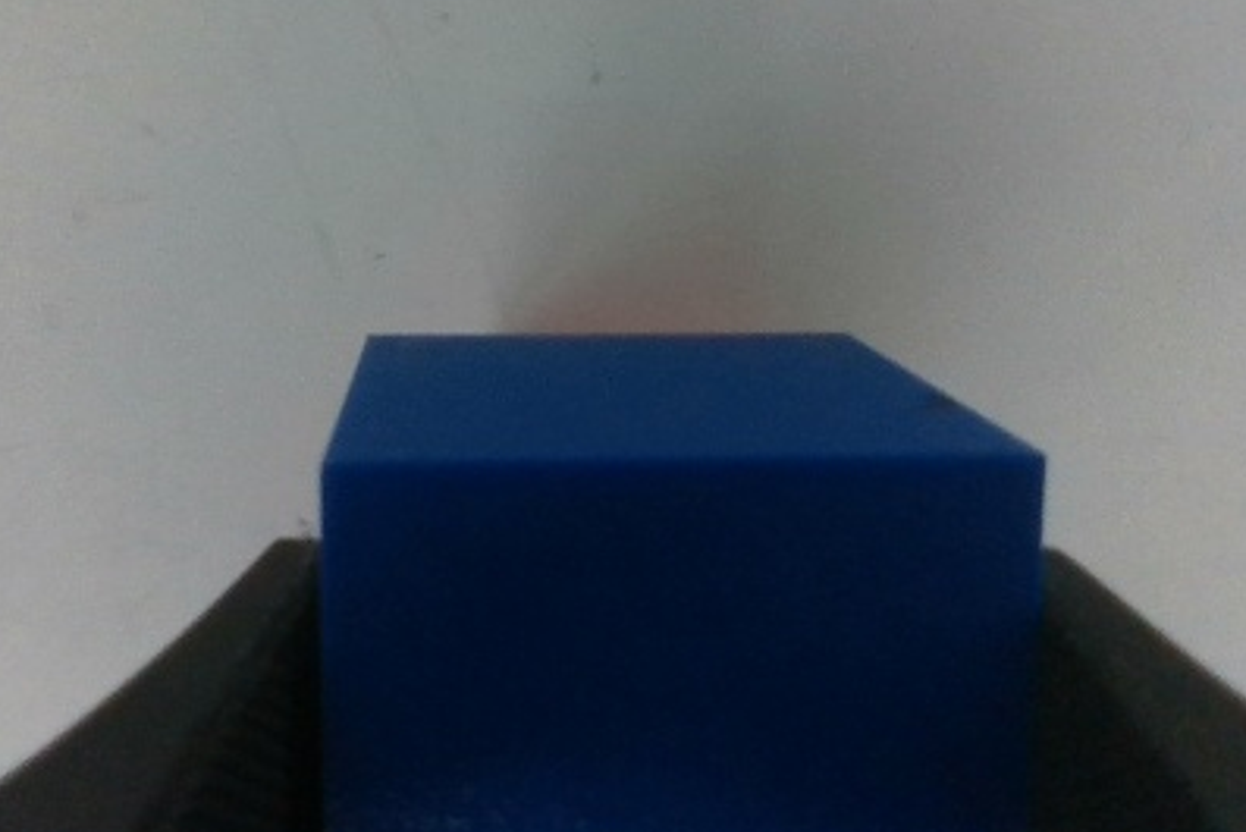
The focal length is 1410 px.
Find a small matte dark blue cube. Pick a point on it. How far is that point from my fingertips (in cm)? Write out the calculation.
Where the fingertips would meet: at (641, 679), depth: about 11.9 cm
Small matte dark blue cube: at (682, 538), depth: about 11.6 cm
Ahead = object depth - fingertip depth = 11.6 - 11.9 = -0.3 cm
Right of the fingertips: about 0.3 cm
Down from the fingertips: about -1.2 cm
Straight-line distance = sqrt(ahead^2 + right^2 + down^2) = sqrt((-0.3)^2 + 0.3^2 + (-1.2)^2) = 1.3 cm
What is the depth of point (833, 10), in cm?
25.6
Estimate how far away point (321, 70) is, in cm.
25.1
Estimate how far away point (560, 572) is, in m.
0.115
